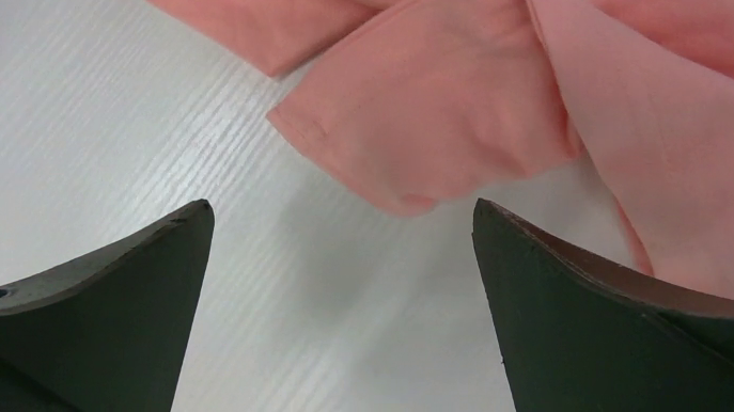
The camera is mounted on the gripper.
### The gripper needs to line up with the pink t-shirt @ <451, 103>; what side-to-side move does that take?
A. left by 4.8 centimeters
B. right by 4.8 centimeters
B

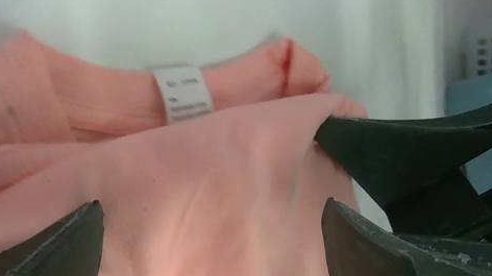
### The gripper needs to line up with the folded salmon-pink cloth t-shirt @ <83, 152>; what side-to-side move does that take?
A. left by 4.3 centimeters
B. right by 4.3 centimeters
A

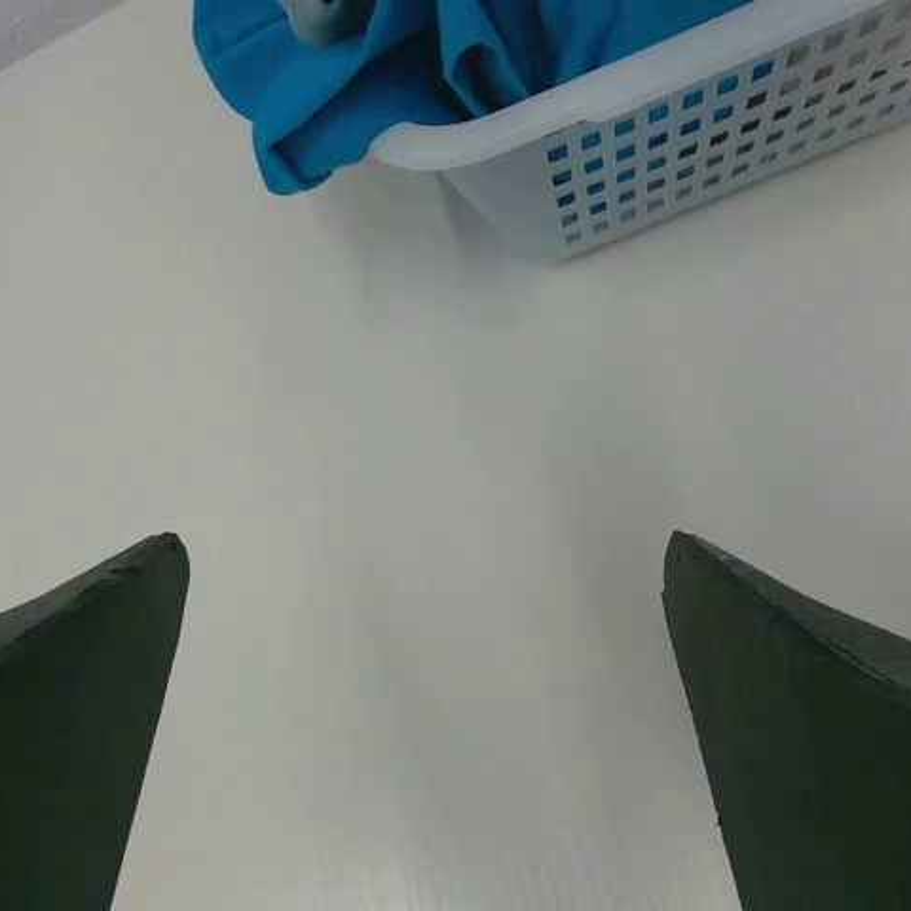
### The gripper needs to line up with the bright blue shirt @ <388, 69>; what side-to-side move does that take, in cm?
left by 1.0 centimeters

